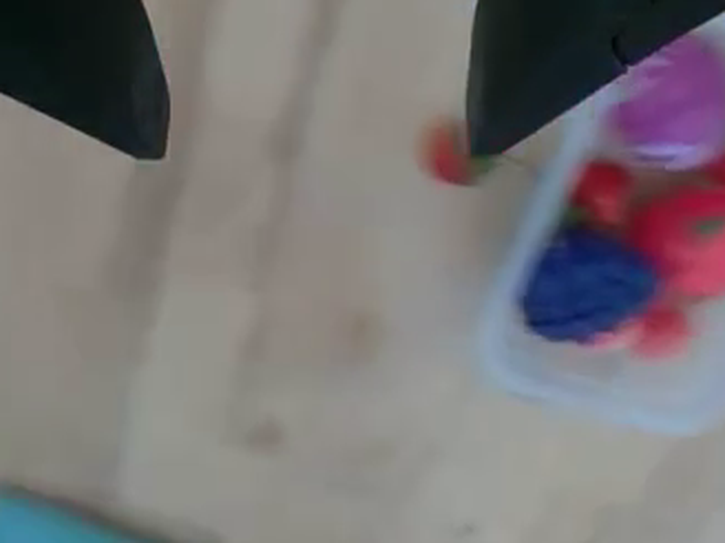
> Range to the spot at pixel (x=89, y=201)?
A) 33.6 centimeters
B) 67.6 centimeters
A
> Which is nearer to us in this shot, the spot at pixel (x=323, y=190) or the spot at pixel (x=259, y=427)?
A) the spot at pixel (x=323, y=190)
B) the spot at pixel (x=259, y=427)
A
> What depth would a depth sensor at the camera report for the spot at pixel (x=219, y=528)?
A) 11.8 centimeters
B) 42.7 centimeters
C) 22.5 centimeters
B
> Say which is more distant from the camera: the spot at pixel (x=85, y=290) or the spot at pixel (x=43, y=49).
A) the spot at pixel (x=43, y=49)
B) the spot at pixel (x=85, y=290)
B
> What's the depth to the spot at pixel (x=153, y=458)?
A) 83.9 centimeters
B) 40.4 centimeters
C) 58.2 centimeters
B
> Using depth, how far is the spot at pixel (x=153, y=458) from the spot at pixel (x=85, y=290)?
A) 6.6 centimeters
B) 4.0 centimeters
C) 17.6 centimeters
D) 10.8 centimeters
D
